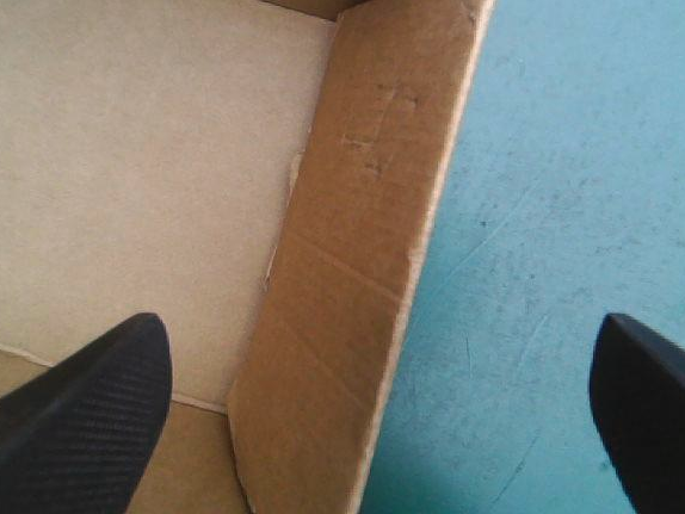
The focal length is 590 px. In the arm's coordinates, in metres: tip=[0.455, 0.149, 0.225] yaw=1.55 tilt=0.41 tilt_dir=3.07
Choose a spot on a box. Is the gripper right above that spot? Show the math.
Box: at (160, 97)
Spot straight below the gripper: (374, 329)
Gap right in the picture ≈ -0.093 m
Gap up in the picture ≈ 0.083 m
Picture right, in the arm's axes = (cos(yaw), sin(yaw)) = (cos(1.55), sin(1.55)) = (0.021, 1.000)
Picture up, in the arm's axes = (-sin(yaw), cos(yaw)) = (-1.000, 0.021)
Move = gap right · picture right + gap up · picture up = -0.093 · (0.021, 1.000) + 0.083 · (-1.000, 0.021) = (-0.085, -0.091) m
Target = tip + move = (0.455, 0.149) + (-0.085, -0.091) = (0.370, 0.058) m
Length of the move = √((-0.085)² + (-0.091)²) = 0.125 m
Lined up (within 0.02 m)? 0.125 ≥ 0.02, so no
